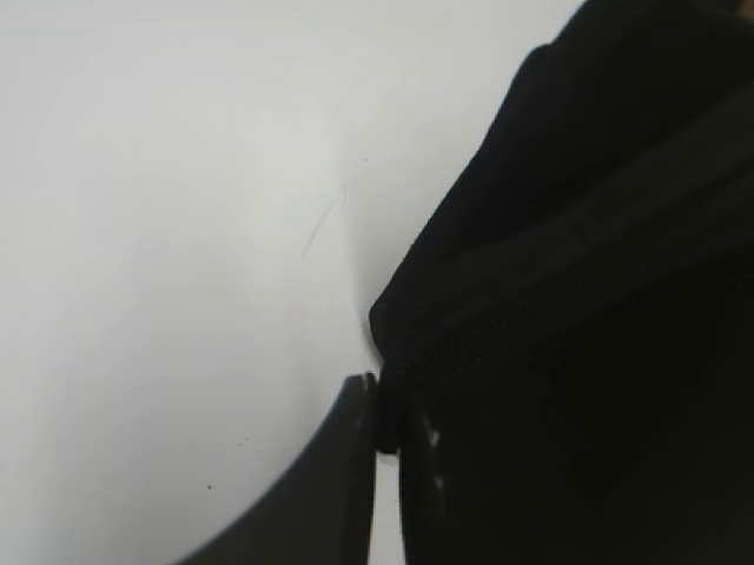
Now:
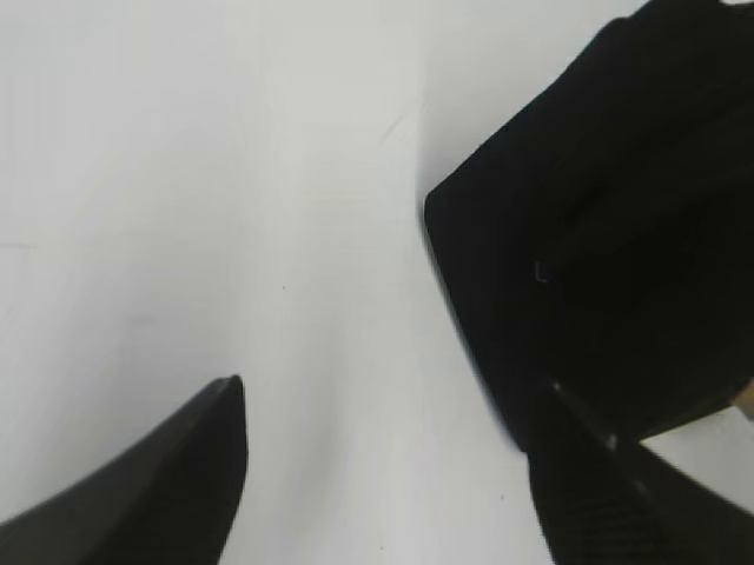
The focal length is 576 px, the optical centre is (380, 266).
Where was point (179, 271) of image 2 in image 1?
[22, 494]
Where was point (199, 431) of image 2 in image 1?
on the gripper
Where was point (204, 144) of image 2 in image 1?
[35, 312]
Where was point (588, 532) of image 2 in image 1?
on the gripper
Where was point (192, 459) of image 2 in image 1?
on the gripper
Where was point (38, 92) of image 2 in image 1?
out of view
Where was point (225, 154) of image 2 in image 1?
[66, 317]
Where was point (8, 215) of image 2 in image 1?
out of view
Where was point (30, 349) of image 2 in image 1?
out of view
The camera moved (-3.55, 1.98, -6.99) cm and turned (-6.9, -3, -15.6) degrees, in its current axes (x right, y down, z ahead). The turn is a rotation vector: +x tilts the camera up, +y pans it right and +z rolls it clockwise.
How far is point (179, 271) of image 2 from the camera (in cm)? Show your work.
Match in image 1: (22, 494)
Lens distortion: small
Without the rotation = (22, 494) rotated by (6.9, 3, 15.6) degrees = (36, 319)
Parallax in x = 36 − 179 = -143 px
Pixels from centre = 36 − 380 = -344 px
Depth = (focal length × move right − pixels from centre × move ahead) ÷ parallax = (576 × (-3.55) − (-344) × (-6.99)) ÷ (-143) = (-2044.8 − 2404.56) ÷ (-143) = -4449.36 ÷ (-143) = 31.1 cm
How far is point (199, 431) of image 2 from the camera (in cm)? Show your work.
Match in image 1: it moves with the camera, so can't triangulate
Depth by eye ≈ 9.3 cm
